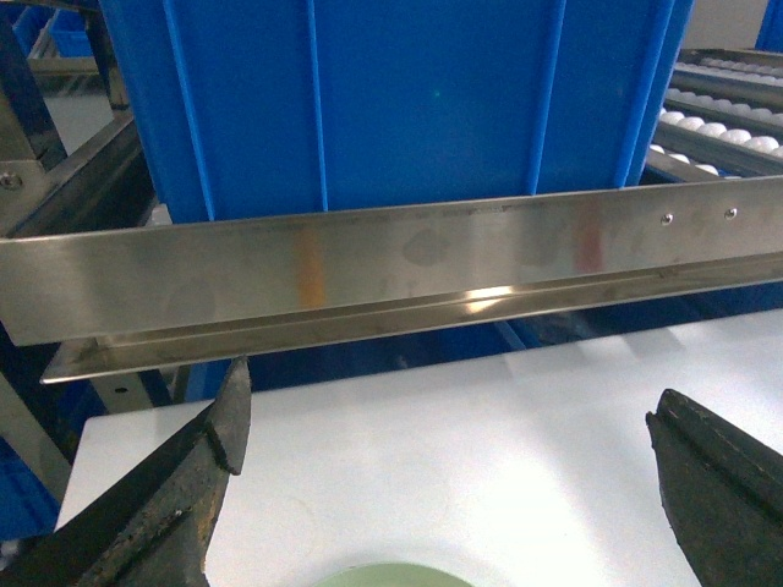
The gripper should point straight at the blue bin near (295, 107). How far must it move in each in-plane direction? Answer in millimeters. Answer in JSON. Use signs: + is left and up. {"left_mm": 64, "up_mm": 26}
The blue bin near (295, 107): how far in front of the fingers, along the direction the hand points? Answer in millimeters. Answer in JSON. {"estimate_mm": 208}
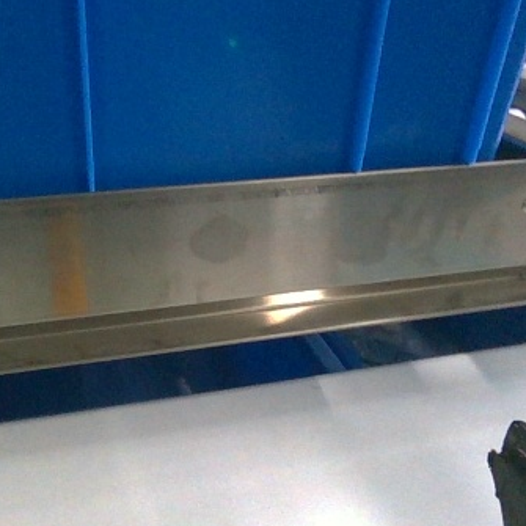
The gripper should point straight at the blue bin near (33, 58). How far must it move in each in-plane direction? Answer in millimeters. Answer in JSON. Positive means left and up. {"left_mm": 66, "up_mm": 26}
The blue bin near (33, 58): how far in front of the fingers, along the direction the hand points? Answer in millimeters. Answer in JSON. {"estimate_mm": 208}
